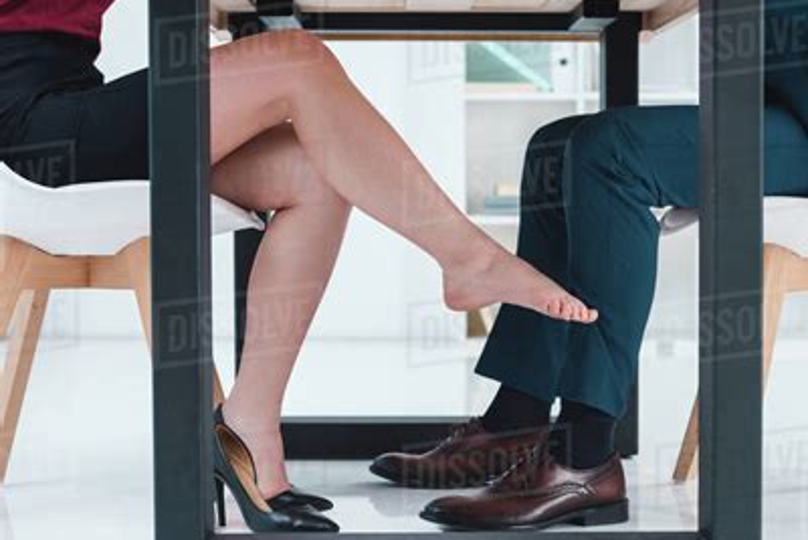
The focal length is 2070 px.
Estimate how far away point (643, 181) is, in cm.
305.8
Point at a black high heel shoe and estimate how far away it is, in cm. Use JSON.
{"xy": [249, 494], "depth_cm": 288.3}
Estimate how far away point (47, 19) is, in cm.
324.6
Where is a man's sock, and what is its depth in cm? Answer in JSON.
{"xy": [516, 411], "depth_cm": 341.8}
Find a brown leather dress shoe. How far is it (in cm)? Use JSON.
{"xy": [538, 498], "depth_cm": 297.8}
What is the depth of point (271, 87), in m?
2.884
